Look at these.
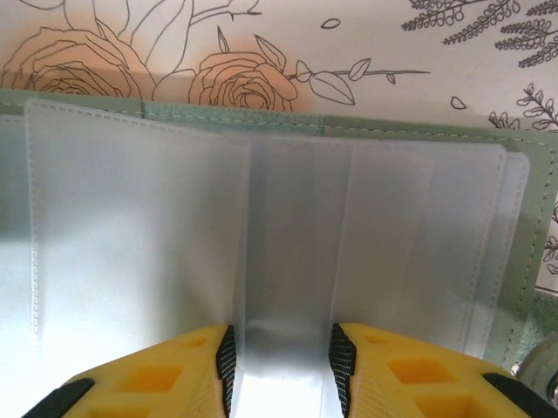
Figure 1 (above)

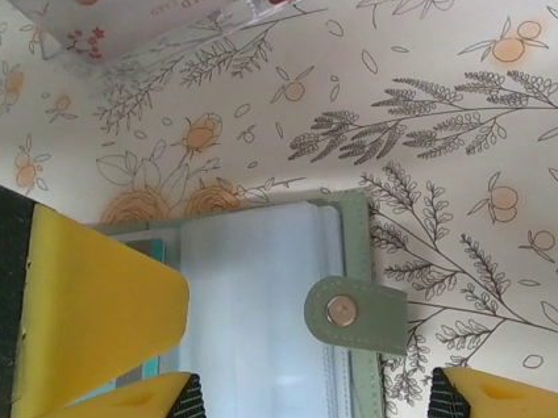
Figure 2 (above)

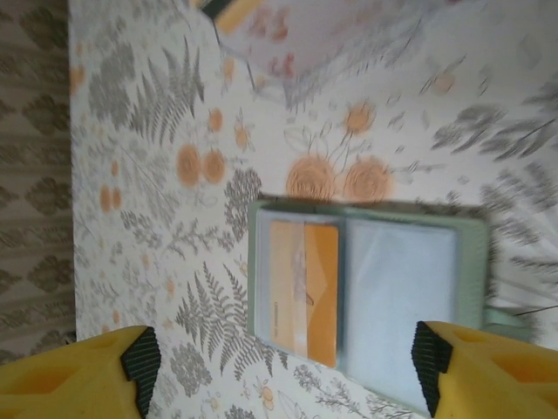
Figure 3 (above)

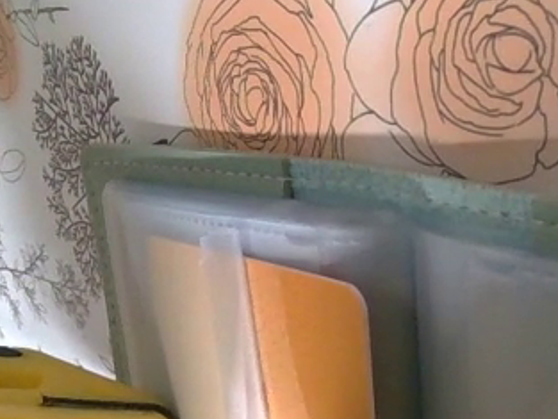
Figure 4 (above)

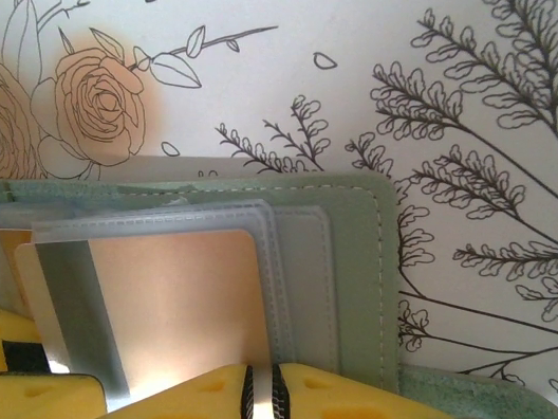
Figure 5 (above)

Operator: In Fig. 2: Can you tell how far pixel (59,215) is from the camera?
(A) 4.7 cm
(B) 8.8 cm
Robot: B
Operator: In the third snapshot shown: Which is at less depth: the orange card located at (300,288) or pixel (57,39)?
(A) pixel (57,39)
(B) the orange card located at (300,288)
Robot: B
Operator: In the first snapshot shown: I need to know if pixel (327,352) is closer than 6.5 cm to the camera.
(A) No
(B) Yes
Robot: A
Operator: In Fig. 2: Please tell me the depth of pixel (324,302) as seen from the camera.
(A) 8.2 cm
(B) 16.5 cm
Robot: B
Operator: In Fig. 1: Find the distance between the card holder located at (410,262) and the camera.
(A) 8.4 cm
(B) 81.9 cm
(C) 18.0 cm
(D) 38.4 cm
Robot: A
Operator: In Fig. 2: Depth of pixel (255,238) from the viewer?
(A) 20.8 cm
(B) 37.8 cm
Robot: A
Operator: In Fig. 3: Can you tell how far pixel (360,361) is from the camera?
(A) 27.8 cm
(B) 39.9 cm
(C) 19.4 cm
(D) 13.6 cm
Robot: C
